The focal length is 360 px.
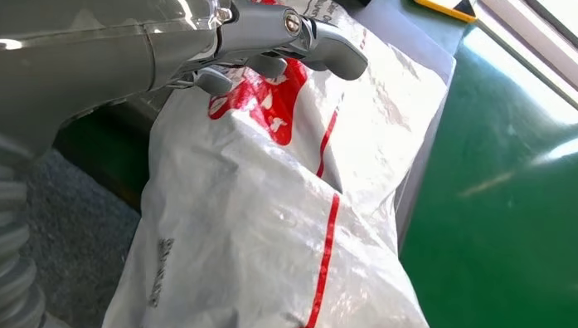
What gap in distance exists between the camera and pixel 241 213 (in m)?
0.161

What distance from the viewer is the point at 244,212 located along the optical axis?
6.34 inches

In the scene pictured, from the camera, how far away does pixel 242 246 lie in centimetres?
15.3

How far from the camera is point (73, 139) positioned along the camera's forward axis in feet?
0.812

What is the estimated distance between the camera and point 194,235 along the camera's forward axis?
164mm

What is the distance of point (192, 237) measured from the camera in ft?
0.541

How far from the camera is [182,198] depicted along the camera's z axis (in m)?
0.178
